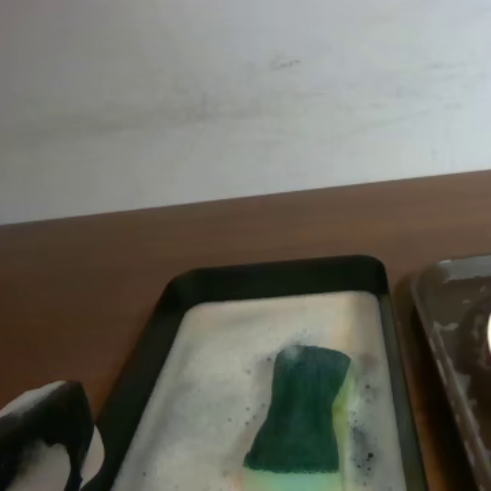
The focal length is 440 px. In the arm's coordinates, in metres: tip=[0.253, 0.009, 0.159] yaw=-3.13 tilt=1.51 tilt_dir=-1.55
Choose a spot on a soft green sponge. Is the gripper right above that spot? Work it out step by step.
Soft green sponge: pixel (296, 457)
Spot straight below the gripper: below the picture
Gap right in the picture ≈ -0.023 m
Gap up in the picture ≈ 0.081 m
Picture right, in the arm's axes = (cos(yaw), sin(yaw)) = (cos(-3.13), sin(-3.13)) = (-1.000, -0.012)
Picture up, in the arm's axes = (-sin(yaw), cos(yaw)) = (0.012, -1.000)
Move = gap right × picture right + gap up × picture up = -0.023 × (-1.000, -0.012) + 0.081 × (0.012, -1.000) = (0.024, -0.081) m
Target = tip + move = (0.253, 0.009) + (0.024, -0.081) = (0.277, -0.072) m
Length of the move = √(0.024² + (-0.081)²) = 0.084 m
Lined up (within 0.02 m)? 0.084 ≥ 0.02, so no
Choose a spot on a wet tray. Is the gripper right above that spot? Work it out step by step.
Wet tray: pixel (460, 287)
Spot straight below the gripper: below the picture
Gap right in the picture ≈ 0.112 m
Gap up in the picture ≈ 0.255 m
Picture right, in the arm's axes = (cos(yaw), sin(yaw)) = (cos(-3.13), sin(-3.13)) = (-1.000, -0.012)
Picture up, in the arm's axes = (-sin(yaw), cos(yaw)) = (0.012, -1.000)
Move = gap right × picture right + gap up × picture up = 0.112 × (-1.000, -0.012) + 0.255 × (0.012, -1.000) = (-0.109, -0.256) m
Target = tip + move = (0.253, 0.009) + (-0.109, -0.256) = (0.144, -0.247) m
Length of the move = √((-0.109)² + (-0.256)²) = 0.278 m
Lined up (within 0.02 m)? 0.278 ≥ 0.02, so no
